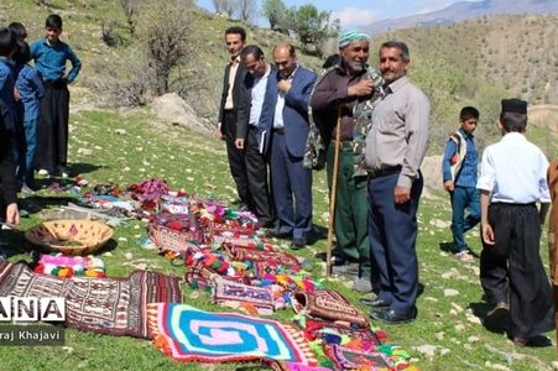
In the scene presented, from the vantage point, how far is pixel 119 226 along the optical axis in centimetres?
718

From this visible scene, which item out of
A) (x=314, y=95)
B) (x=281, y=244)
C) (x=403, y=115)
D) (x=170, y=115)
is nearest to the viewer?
(x=403, y=115)

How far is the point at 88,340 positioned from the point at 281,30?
182 feet

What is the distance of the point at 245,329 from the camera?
4781mm

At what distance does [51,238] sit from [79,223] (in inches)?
15.6

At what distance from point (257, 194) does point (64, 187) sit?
2.79m

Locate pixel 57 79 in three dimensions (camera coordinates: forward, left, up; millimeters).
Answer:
(9138, 3283, 1568)

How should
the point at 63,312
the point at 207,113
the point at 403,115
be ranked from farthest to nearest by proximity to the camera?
the point at 207,113 → the point at 403,115 → the point at 63,312

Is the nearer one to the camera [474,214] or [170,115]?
[474,214]

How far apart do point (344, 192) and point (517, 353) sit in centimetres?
227

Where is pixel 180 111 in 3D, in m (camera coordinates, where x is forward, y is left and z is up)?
(17.04, 2.72, 2.02)

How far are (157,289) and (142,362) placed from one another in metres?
1.21

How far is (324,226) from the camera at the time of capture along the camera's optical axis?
352 inches

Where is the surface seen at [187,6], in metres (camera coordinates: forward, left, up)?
(22.71, 3.36, 6.56)

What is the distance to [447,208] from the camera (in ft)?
44.1

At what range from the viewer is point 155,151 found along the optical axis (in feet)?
43.0

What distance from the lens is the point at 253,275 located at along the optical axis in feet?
19.9

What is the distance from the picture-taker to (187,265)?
614 cm

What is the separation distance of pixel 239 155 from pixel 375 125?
3.35 meters

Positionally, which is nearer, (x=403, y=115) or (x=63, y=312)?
(x=63, y=312)

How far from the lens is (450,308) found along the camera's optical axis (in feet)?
20.7

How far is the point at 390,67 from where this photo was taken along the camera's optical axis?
17.6 ft

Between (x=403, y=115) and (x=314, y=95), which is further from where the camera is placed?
(x=314, y=95)
